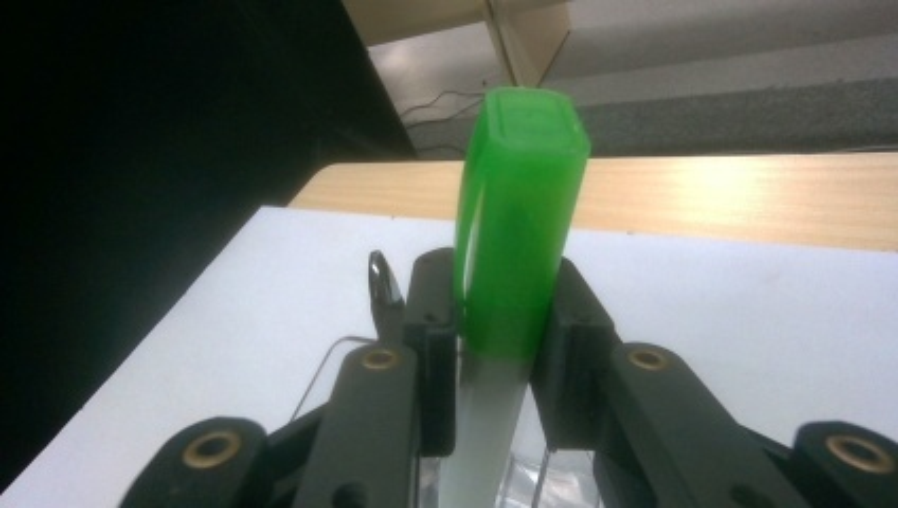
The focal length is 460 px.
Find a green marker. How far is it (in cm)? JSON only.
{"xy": [528, 153], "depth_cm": 6.9}
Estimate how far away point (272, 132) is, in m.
1.313
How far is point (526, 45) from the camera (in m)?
1.761
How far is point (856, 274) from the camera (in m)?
0.219
